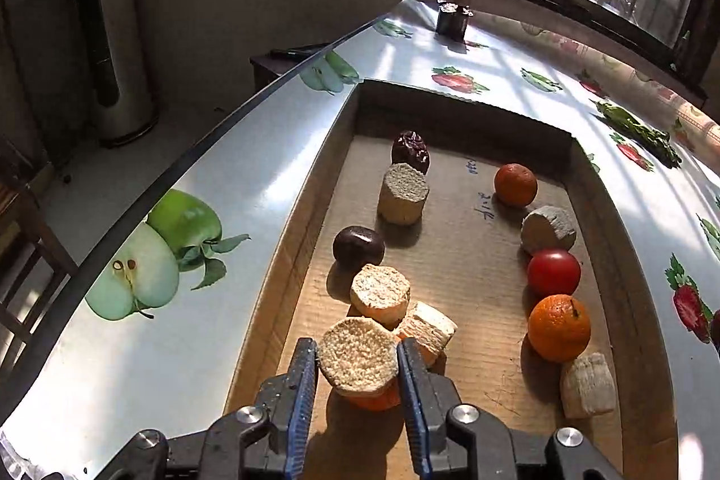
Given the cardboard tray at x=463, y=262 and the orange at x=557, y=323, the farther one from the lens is the cardboard tray.
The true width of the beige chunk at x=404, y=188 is 2.6 cm.
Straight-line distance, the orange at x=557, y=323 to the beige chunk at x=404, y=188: 11.1 cm.
